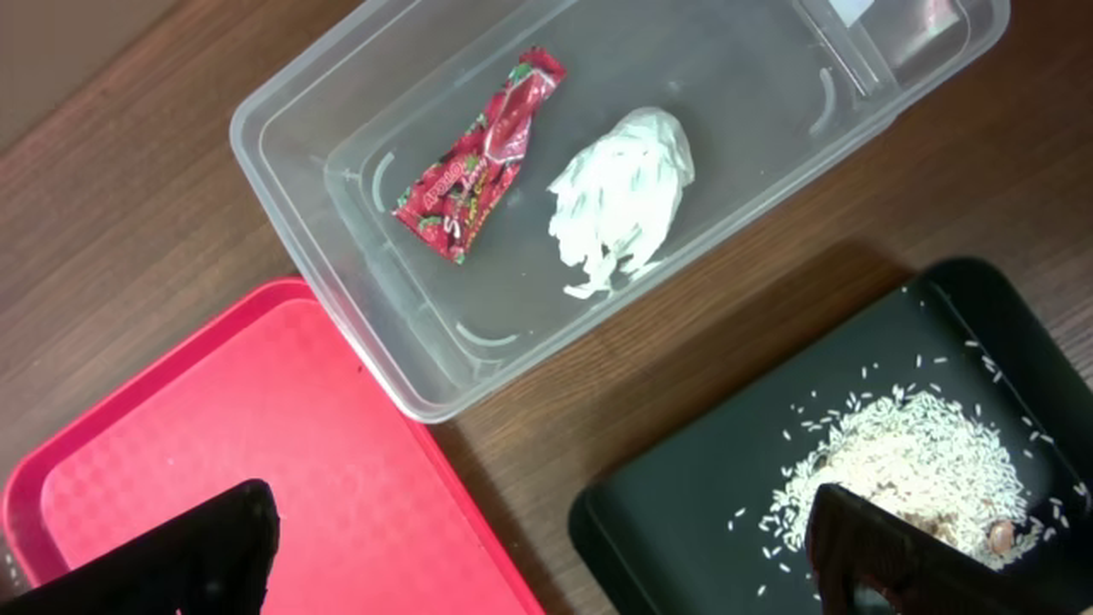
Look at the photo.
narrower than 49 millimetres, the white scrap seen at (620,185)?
No
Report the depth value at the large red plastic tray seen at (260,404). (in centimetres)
Approx. 37.4 centimetres
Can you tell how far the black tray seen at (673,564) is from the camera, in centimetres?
Approx. 34.0 centimetres
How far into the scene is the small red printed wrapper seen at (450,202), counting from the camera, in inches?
Approx. 13.6 inches
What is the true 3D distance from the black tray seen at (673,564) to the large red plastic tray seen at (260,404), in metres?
Approx. 0.290 metres
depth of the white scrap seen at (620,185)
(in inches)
Approx. 12.5 inches
